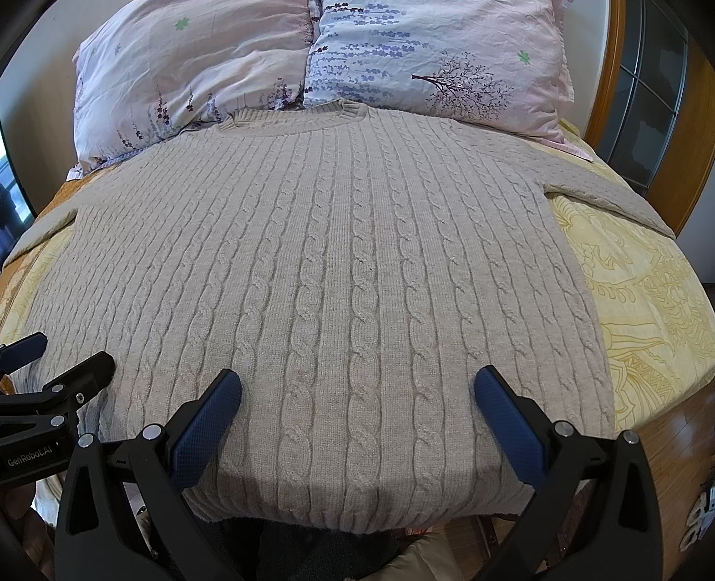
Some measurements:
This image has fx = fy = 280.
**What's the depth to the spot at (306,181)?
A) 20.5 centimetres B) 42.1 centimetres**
A) 20.5 centimetres

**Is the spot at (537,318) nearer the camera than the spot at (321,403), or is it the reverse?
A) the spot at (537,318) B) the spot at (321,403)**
B) the spot at (321,403)

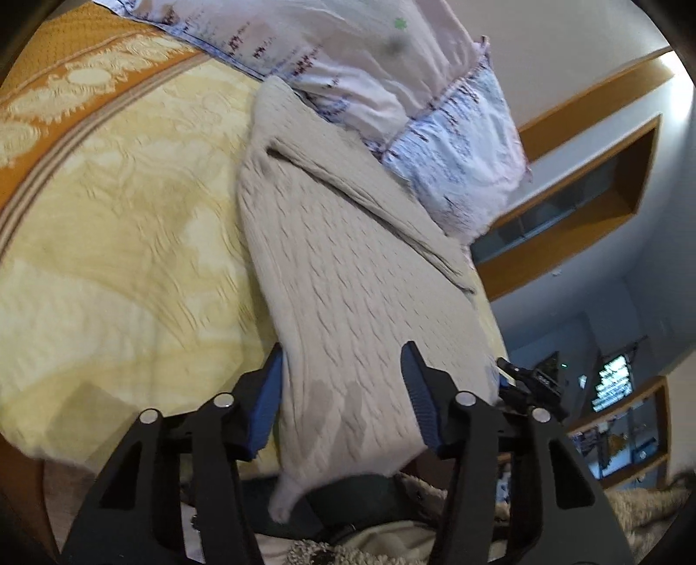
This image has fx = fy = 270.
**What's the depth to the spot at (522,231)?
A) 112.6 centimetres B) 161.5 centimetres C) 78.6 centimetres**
B) 161.5 centimetres

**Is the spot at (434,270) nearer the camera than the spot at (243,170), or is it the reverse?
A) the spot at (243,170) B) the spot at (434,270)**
A) the spot at (243,170)

